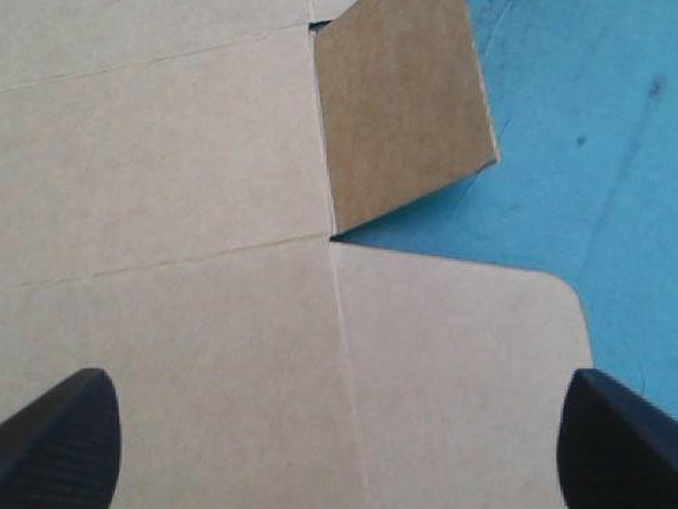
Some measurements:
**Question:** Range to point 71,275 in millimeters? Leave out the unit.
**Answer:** 312

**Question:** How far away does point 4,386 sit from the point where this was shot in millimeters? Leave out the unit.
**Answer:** 313

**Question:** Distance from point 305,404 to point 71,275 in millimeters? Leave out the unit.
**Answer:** 123

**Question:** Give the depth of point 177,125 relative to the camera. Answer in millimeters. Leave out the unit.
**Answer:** 311

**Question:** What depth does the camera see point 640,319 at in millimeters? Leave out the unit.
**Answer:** 283

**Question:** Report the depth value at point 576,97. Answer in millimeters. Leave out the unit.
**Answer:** 291

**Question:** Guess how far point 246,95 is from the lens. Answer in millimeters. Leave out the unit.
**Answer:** 308

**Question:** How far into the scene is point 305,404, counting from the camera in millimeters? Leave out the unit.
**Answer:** 297

